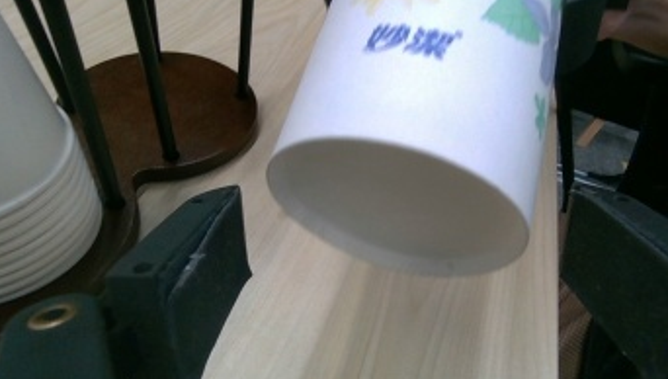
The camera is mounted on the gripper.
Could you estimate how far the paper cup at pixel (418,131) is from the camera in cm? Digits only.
7.1

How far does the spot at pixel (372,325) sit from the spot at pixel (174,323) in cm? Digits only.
13.7

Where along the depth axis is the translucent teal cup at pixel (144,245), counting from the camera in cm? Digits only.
no translucent teal cup visible

